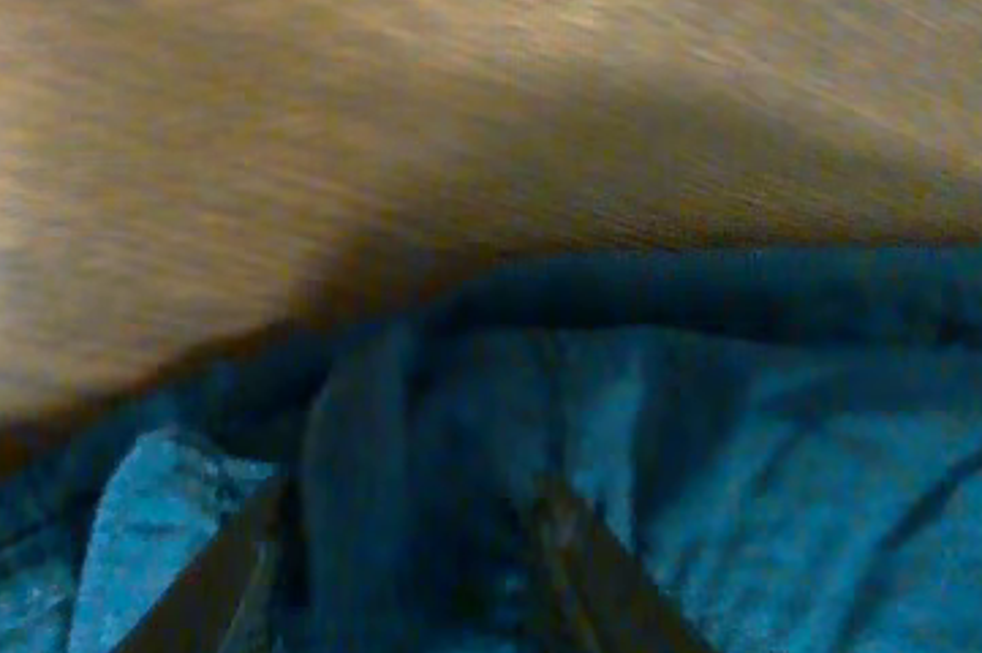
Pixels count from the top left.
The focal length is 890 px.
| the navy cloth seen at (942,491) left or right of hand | right |
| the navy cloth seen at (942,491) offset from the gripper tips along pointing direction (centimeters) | 5.5 |
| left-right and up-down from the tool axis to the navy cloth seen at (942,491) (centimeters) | right by 9.9, down by 4.9 |
